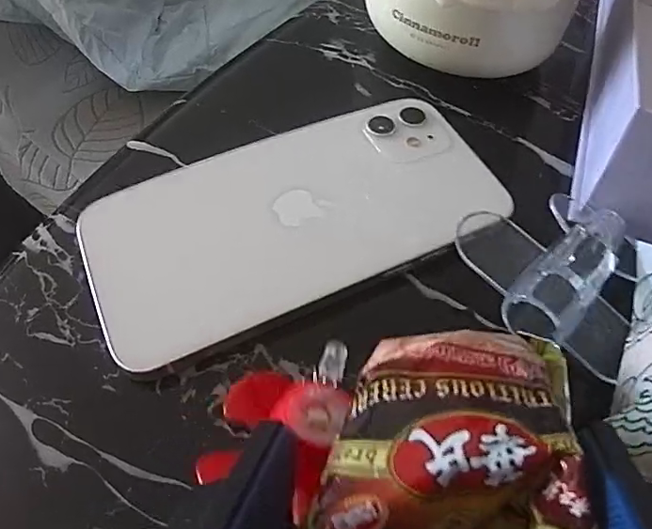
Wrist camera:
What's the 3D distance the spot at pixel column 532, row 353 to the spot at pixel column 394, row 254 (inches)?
Around 2.9 inches.
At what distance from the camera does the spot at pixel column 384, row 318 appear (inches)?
Around 7.2 inches.
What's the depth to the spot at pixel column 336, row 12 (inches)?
Around 11.2 inches.
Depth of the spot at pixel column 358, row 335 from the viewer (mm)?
Around 178 millimetres.
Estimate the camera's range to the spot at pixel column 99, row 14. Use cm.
Around 54.9 centimetres.
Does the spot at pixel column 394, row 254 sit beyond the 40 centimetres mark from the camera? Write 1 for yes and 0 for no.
0
